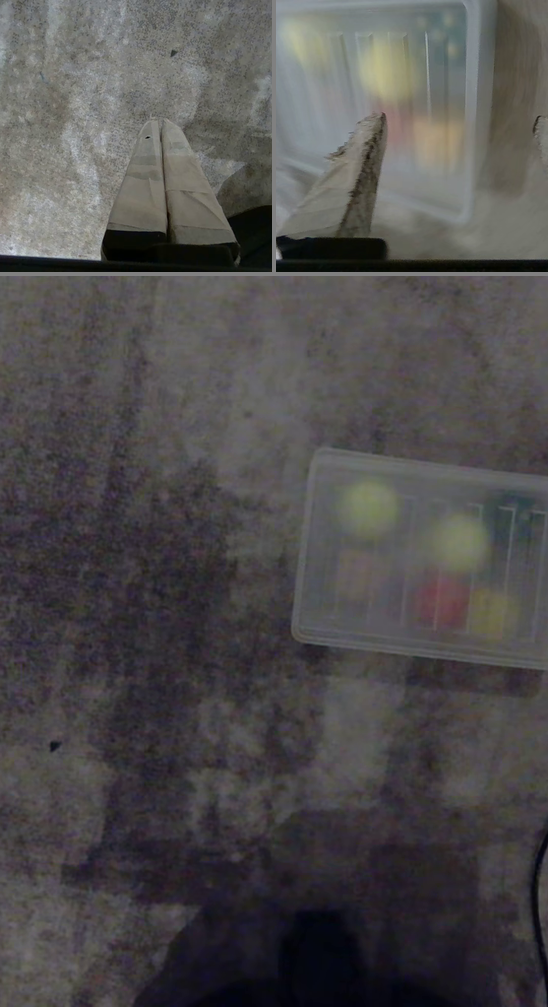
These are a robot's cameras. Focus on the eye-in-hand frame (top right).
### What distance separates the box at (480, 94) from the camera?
258 millimetres

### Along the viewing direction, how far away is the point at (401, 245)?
495 millimetres

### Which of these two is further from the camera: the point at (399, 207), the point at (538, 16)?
the point at (399, 207)

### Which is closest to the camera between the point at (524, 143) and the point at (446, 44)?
the point at (446, 44)

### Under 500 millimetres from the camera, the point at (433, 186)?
yep

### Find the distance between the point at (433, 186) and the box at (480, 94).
169 millimetres

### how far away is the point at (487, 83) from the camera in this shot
249 millimetres

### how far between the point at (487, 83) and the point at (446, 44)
80 millimetres

